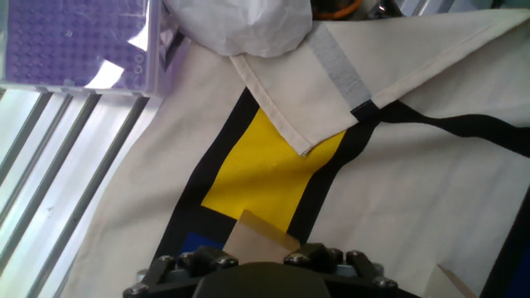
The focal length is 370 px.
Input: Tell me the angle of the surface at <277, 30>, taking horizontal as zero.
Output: ~57°
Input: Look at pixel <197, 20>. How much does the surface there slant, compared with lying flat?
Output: ~61°
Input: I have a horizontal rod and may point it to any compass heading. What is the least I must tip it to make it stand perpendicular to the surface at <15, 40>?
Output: ~86°
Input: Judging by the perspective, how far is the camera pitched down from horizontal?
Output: ~85°
